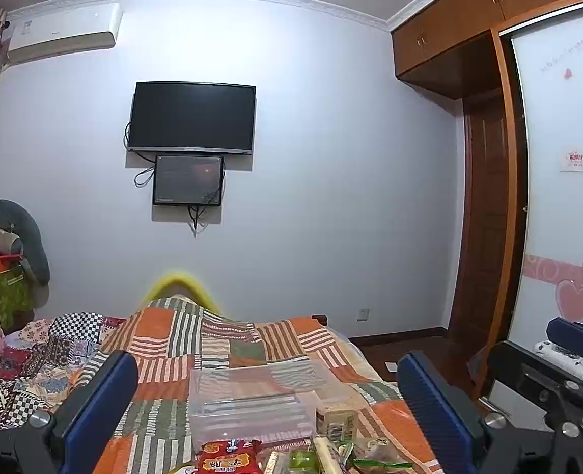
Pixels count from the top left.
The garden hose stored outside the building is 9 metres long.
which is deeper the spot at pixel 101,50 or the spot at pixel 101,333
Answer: The spot at pixel 101,50
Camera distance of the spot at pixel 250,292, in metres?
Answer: About 1.9 metres
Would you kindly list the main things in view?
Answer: Wall-mounted screens, clear bin, packaged items, patchwork cloth, wooden cabinet, gripper jaws
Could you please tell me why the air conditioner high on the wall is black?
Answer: It's actually white.
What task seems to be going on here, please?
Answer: The gripper seems to be sorting or picking up packaged items near a clear bin.
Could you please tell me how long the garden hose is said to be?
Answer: The garden hose is said to be 9 metres long.
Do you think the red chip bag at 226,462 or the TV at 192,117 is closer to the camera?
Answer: The red chip bag
